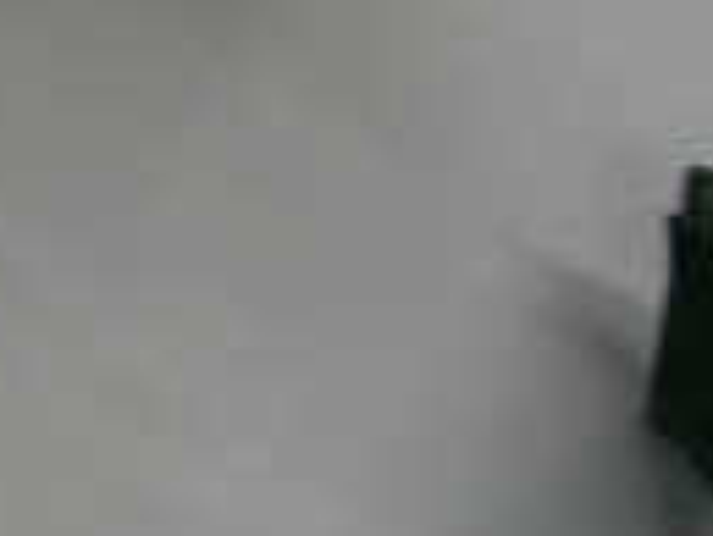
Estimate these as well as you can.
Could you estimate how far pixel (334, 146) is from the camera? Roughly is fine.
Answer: About 0.12 m.
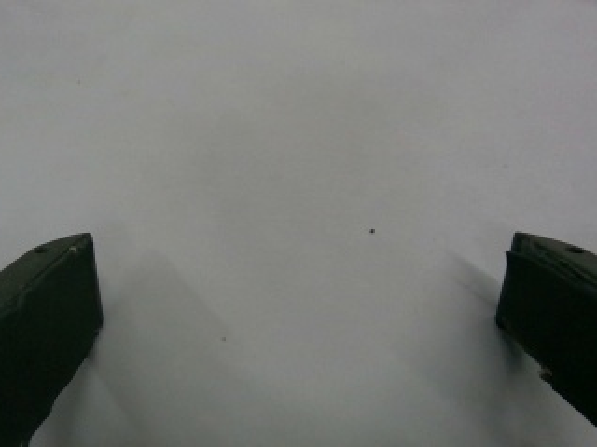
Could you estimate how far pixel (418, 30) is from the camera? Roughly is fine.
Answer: About 0.14 m.
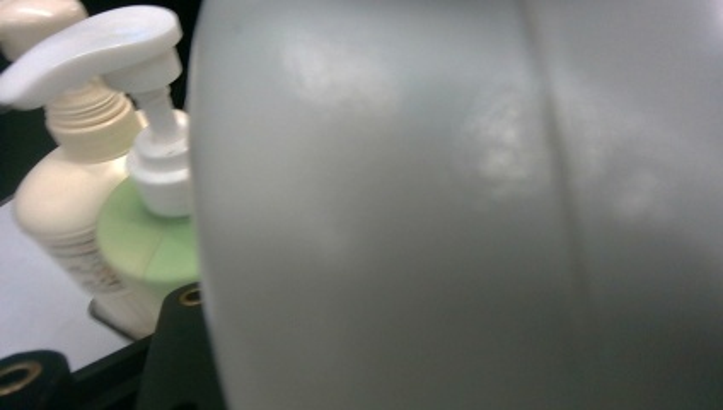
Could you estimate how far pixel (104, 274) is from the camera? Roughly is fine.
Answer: About 0.19 m.
